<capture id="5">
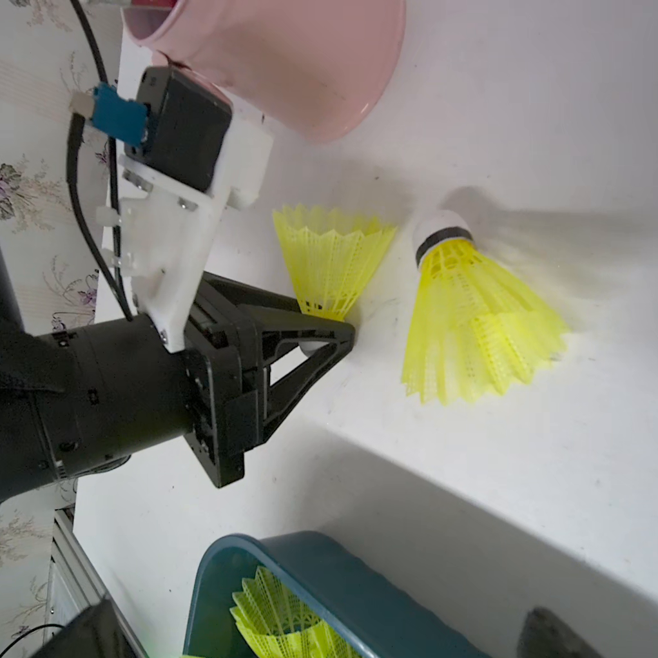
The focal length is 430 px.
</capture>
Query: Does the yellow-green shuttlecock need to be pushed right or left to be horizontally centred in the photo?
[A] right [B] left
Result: [B] left
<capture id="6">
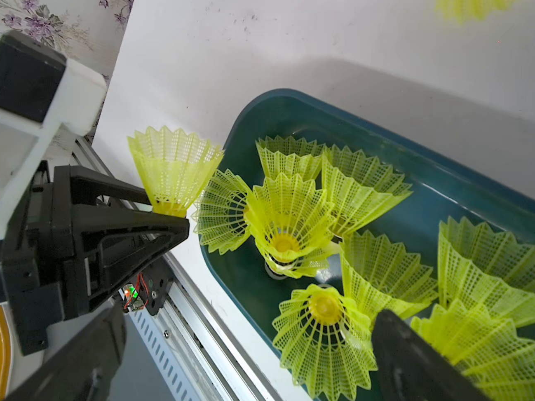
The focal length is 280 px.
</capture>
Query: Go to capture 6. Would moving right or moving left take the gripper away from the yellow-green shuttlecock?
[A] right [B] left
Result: [A] right
